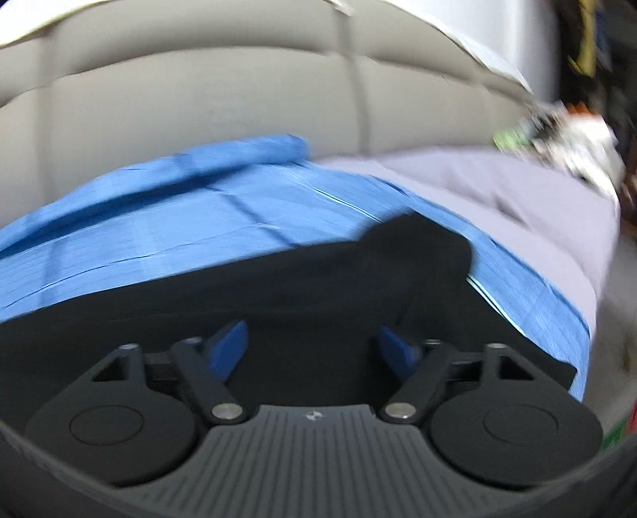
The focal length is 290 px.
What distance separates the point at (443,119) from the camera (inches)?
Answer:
approximately 30.0 in
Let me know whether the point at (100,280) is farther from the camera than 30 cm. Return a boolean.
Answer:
false
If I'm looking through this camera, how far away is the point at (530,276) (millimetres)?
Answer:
approximately 241 mm
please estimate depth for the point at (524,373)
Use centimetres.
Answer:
approximately 6.6 cm
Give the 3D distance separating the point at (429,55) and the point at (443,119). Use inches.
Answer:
approximately 8.8 in
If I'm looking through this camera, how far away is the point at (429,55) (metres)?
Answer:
approximately 0.725 m
